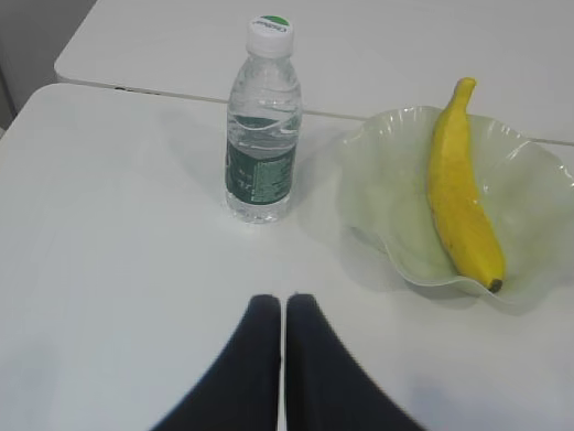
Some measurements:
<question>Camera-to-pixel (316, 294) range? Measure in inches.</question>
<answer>16.9</answer>
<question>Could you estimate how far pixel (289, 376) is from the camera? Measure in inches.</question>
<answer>4.1</answer>
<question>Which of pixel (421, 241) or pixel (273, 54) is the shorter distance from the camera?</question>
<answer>pixel (273, 54)</answer>
